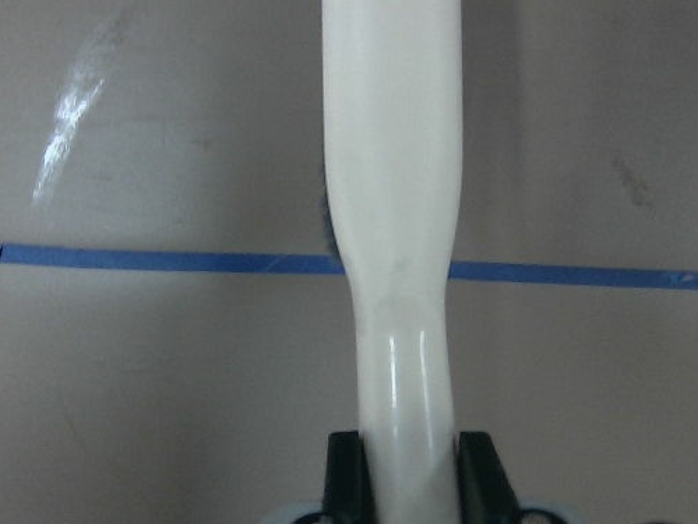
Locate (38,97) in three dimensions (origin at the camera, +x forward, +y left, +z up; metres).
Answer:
(0.301, 0.145, 0.077)

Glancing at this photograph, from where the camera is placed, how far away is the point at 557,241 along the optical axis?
32.7cm

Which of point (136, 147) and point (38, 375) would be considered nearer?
point (136, 147)

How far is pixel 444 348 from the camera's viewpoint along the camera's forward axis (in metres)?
0.169

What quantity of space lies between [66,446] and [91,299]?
81 millimetres

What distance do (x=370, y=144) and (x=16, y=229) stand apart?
0.726ft

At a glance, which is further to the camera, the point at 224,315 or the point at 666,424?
the point at 666,424

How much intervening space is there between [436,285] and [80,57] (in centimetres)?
21.9

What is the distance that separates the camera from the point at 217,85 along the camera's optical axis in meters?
0.303

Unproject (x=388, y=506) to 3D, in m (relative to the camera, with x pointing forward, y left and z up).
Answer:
(0.155, -0.009, -0.058)

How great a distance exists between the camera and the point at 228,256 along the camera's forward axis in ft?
1.056

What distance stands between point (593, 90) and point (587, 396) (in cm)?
16.0

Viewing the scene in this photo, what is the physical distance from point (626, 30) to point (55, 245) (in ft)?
0.967

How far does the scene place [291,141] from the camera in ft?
1.019

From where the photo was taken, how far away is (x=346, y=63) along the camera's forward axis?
0.173 meters

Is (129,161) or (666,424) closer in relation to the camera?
(129,161)

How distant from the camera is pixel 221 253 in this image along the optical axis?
0.321 meters

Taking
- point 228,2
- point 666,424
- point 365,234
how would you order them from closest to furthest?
point 365,234 → point 228,2 → point 666,424

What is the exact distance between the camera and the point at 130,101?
0.995ft

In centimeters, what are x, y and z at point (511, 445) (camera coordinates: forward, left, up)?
(35.1, -8.8, -9.9)

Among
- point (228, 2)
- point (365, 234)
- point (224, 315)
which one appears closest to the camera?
point (365, 234)

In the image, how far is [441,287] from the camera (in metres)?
0.172

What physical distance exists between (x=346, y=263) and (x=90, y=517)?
26.1 cm
